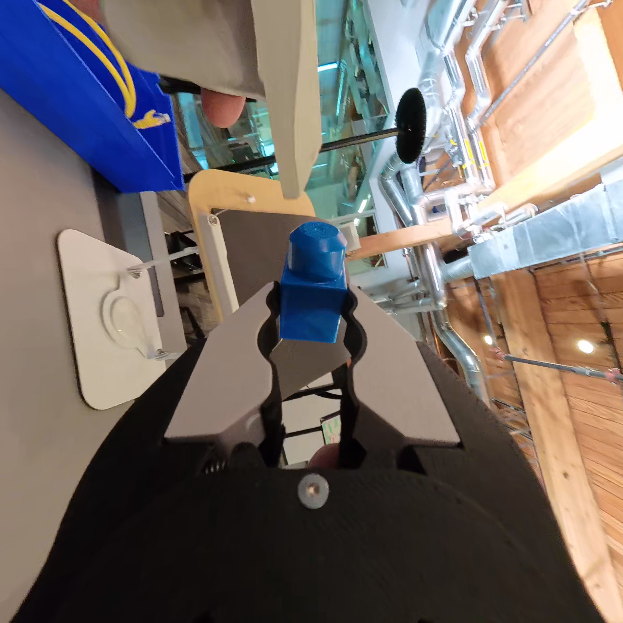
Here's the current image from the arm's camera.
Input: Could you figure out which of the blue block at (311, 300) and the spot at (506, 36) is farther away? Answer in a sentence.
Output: Of the blue block at (311, 300) and the spot at (506, 36), the more remote from the camera is the spot at (506, 36).
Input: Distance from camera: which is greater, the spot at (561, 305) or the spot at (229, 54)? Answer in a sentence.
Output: Between the spot at (561, 305) and the spot at (229, 54), the object deeper in the scene is the spot at (561, 305).
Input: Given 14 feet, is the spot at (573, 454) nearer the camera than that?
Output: Yes
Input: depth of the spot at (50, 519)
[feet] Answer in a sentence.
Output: As far as I can tell, the spot at (50, 519) is 0.8 feet from the camera.
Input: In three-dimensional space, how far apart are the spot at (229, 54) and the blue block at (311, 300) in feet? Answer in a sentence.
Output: The straight-line distance between the spot at (229, 54) and the blue block at (311, 300) is 0.3 feet.
